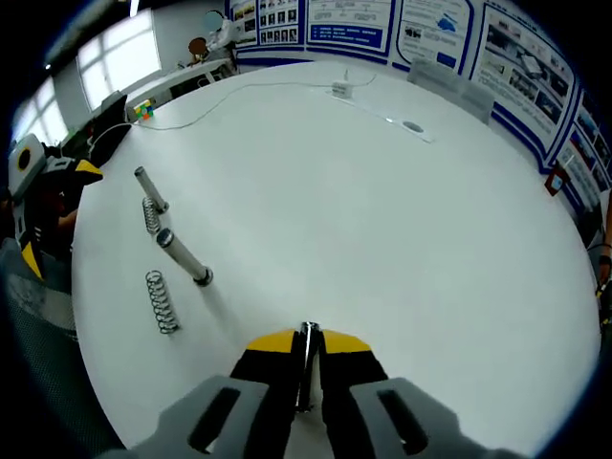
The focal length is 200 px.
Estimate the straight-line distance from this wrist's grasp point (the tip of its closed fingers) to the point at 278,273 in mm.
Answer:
48

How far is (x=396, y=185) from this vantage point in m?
0.202

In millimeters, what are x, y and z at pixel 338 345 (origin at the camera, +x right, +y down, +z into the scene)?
(14, 52, 86)

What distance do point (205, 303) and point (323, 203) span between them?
0.132 meters

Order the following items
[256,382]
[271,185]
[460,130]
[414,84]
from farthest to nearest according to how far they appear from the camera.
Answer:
[414,84] > [460,130] > [271,185] > [256,382]

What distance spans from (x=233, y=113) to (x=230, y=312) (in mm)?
345

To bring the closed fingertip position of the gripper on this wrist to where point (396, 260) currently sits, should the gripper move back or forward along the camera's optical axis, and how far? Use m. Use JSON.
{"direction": "forward", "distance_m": 0.027}

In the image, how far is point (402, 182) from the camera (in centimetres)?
20.5

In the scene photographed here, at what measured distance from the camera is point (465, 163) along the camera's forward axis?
25.1 cm

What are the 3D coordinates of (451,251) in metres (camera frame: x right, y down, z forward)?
(0.134, 0.015, 0.157)

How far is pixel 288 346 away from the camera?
0.276ft

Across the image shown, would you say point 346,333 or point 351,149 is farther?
point 351,149

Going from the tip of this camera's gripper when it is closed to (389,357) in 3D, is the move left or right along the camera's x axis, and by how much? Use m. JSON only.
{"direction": "right", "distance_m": 0.050}

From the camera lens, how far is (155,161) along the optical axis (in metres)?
0.233

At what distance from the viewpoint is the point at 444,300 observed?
132 millimetres

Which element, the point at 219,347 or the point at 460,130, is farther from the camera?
the point at 460,130

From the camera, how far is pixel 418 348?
0.113 metres

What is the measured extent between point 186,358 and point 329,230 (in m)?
0.151

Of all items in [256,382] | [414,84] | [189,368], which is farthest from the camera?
[414,84]

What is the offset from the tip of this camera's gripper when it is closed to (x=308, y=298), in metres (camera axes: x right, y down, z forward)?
(-0.005, -0.019, 0.010)

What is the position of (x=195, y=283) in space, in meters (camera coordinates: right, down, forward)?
(-0.089, 0.037, 0.137)

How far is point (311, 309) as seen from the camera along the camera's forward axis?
131mm

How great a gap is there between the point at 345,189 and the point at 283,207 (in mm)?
64

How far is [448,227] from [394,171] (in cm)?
9.0

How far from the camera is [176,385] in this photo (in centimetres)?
9.1

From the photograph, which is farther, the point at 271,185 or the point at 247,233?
the point at 271,185

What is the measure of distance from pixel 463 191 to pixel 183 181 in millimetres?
356
